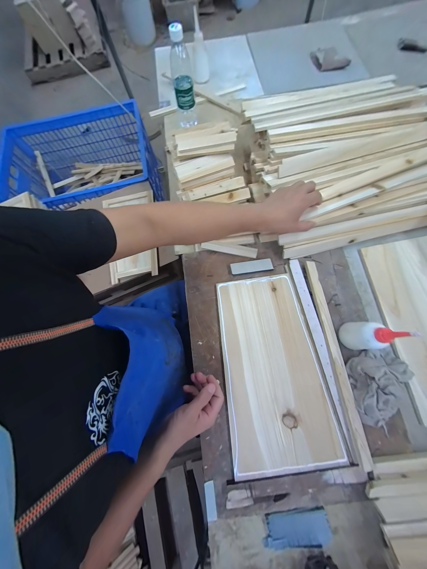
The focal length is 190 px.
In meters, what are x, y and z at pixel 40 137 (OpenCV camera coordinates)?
(-1.133, -0.963, 1.255)

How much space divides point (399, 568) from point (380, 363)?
31.6 cm

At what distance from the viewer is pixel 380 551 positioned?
1.171ft

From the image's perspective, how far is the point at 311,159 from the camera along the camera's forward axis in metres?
0.479

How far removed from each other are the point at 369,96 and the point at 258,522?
1097 mm

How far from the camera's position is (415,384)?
0.425m

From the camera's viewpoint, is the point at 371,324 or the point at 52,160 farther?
the point at 52,160

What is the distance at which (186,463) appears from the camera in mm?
929

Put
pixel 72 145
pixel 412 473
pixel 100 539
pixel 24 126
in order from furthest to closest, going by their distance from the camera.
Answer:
pixel 72 145 > pixel 24 126 > pixel 412 473 > pixel 100 539

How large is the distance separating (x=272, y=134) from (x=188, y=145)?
241 mm

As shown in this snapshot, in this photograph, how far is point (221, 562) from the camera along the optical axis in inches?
14.81

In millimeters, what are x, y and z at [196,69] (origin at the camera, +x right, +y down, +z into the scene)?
(-65, -845, 754)

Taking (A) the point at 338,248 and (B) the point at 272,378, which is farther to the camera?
(A) the point at 338,248

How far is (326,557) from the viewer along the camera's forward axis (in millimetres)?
360

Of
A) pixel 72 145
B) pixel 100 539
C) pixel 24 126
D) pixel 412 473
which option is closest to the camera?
pixel 100 539

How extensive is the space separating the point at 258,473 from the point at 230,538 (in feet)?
0.436

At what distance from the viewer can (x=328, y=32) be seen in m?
0.803

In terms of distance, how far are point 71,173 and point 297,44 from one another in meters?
1.544

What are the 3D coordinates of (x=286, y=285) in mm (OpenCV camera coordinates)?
(192, 1, 506)

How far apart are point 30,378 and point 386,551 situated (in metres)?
0.641

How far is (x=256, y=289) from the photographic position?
1.679 feet

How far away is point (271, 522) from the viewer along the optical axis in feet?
1.253

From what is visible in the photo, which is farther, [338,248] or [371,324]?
[338,248]
